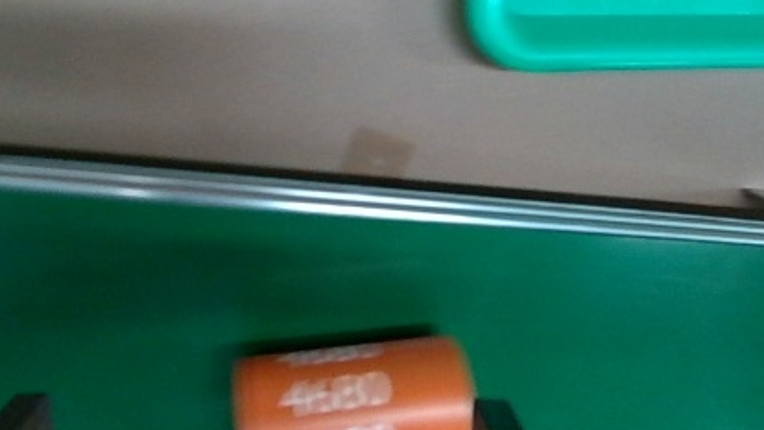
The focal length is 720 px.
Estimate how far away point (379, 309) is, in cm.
26.9
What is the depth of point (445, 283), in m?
0.269
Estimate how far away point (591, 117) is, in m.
0.328
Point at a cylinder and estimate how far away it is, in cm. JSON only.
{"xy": [362, 408], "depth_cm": 25.0}
